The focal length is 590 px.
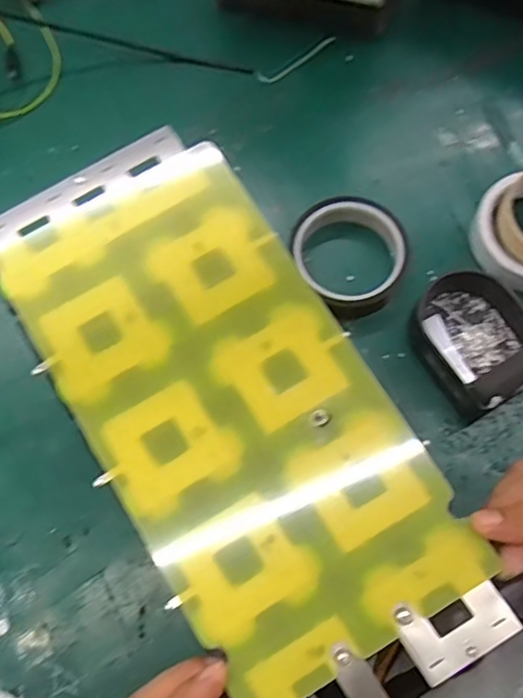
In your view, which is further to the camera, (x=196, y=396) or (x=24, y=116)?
(x=24, y=116)

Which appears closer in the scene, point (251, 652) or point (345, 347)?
point (251, 652)

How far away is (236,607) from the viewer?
25.8cm

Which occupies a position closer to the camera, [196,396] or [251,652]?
[251,652]

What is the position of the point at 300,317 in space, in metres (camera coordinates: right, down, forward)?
(0.020, -0.014, 0.315)

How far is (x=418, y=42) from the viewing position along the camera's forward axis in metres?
0.563

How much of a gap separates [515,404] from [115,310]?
0.297m

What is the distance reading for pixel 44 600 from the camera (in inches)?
15.31

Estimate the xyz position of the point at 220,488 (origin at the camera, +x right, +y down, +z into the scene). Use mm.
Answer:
(-20, 69, 282)

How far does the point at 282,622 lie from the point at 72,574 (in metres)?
0.204

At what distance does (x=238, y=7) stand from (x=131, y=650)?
53.7 cm

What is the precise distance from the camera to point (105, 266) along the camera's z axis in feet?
1.086

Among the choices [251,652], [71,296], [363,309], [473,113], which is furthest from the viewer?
[473,113]

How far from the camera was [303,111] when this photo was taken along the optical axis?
555 millimetres

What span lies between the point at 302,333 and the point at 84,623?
25.2cm

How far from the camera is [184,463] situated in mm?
288

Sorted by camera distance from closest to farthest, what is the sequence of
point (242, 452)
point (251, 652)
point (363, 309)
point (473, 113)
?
point (251, 652)
point (242, 452)
point (363, 309)
point (473, 113)

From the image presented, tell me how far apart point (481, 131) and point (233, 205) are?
28.5 centimetres

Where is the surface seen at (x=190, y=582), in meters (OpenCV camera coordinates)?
(-0.033, 0.110, 0.263)

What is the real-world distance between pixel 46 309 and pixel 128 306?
4.3 centimetres

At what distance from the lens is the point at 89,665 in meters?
0.372

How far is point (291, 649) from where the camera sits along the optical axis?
9.86 inches

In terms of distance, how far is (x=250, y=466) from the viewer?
0.286 m
